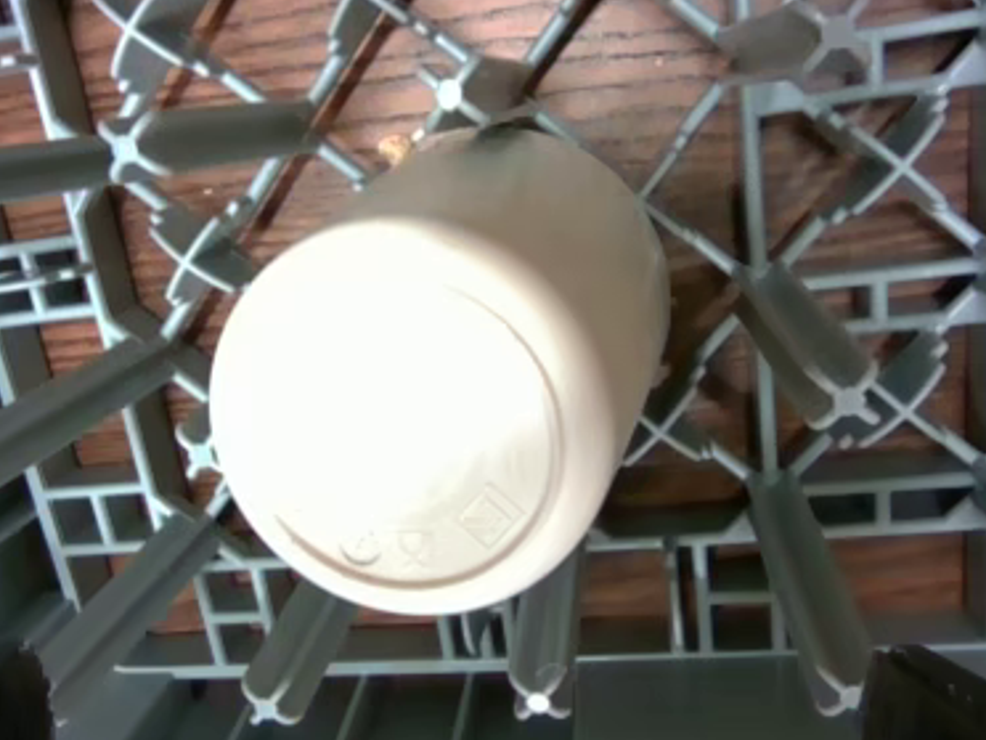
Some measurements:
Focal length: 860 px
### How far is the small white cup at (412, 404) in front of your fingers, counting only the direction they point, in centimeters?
about 2.7 cm

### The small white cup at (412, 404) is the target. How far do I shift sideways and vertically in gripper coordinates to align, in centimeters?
0.6 cm left and 2.2 cm up

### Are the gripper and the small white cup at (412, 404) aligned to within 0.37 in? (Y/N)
N

